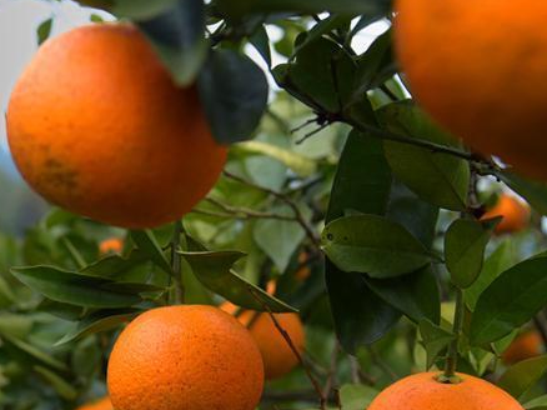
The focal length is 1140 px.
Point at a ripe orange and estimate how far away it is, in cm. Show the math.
Position in the image: (111, 129)
Opposite edges: (29, 64), (196, 201)
Size in the image = √((196 − 29)² + (201 − 64)²) = 216 px
Actual size ≈ 7.6 cm
Depth = focal length × actual size ÷ size in the image = 1140 × 7.6 ÷ 216 = 40.1 cm
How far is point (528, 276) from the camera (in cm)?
44.4
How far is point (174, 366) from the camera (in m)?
0.433
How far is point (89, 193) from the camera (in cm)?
40.2
